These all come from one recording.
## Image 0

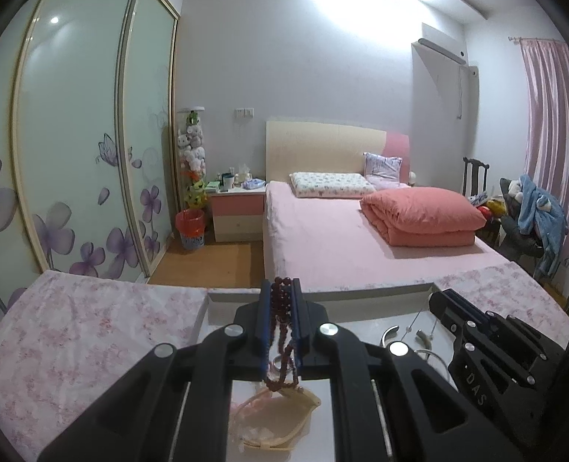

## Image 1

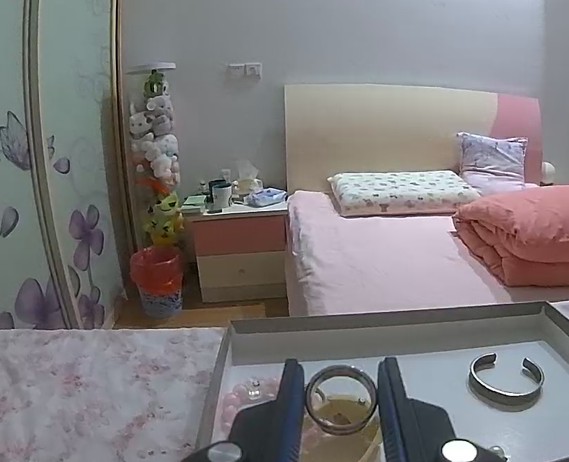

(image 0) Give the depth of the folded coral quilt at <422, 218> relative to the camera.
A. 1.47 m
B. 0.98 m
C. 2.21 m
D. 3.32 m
B

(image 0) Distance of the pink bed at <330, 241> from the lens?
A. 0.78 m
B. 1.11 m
B

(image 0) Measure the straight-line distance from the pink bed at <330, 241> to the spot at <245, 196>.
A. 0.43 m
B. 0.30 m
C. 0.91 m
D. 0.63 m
C

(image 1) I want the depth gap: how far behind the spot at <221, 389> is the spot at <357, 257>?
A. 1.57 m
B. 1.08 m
B

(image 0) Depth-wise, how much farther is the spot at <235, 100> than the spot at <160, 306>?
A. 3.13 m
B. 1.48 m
B

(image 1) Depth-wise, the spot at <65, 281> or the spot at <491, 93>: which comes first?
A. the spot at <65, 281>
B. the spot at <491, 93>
A

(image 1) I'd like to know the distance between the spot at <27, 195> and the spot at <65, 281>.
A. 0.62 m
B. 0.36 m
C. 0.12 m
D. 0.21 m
B

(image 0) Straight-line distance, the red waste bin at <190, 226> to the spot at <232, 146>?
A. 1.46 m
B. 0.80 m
B

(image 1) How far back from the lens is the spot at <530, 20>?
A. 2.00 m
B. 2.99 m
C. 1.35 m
A

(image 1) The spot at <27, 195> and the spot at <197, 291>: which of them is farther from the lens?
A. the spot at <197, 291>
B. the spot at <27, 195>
A

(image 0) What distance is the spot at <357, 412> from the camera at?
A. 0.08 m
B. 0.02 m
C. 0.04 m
C

